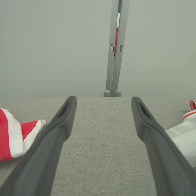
<question>From the camera's point of view, is the surface at (9, 141) or the surface at (48, 129) farther away?</question>
<answer>The surface at (9, 141).</answer>
<question>Tell me how much more distant the surface at (76, 33) is than the surface at (100, 104). (Unit: centimetres)</question>
<answer>20.1 centimetres.</answer>
<question>How far from the camera would you say the surface at (194, 64) is (centimetres)?</question>
<answer>76.1 centimetres.</answer>
<question>Is the surface at (195, 38) more in the foreground than the surface at (24, 149)?</question>
<answer>No.</answer>
<question>How far is the surface at (9, 141) from the surface at (76, 33) (centimetres)?</question>
<answer>54.2 centimetres.</answer>
<question>If you measured straight from the surface at (24, 149) to the surface at (195, 38) with a ruler, what would you get (centimetres)?</question>
<answer>89.5 centimetres.</answer>
